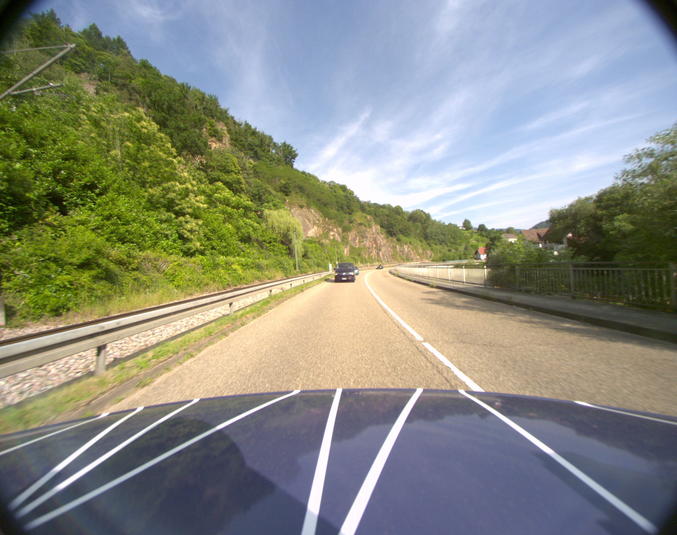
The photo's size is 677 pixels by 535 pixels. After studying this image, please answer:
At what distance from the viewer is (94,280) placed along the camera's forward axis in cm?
945

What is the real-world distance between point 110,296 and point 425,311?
12.8 meters

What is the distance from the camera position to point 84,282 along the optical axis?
8.83 meters

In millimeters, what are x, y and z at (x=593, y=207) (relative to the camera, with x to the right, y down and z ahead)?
(46048, -11367, 43121)

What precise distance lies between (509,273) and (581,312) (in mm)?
4020

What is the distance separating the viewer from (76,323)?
790 centimetres

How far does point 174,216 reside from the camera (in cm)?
1945

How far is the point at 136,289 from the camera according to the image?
1163 cm

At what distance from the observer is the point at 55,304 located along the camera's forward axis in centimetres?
763

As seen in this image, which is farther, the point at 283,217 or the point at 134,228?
the point at 283,217

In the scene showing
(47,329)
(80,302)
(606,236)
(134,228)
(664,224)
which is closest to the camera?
(664,224)

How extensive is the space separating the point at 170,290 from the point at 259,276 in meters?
12.7

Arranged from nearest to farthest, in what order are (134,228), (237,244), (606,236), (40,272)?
1. (40,272)
2. (134,228)
3. (237,244)
4. (606,236)

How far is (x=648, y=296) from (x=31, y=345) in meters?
14.4

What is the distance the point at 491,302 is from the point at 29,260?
629 inches

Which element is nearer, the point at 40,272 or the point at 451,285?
the point at 40,272

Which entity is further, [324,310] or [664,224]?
[324,310]

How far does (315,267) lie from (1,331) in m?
48.7

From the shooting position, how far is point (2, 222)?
8.67 metres

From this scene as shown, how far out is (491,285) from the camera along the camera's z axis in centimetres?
1194

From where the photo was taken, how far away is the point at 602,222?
40468 millimetres

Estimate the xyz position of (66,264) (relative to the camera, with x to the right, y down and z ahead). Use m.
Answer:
(-9.62, -0.21, 8.37)

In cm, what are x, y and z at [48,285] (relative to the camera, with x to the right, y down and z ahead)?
(-952, 49, 778)
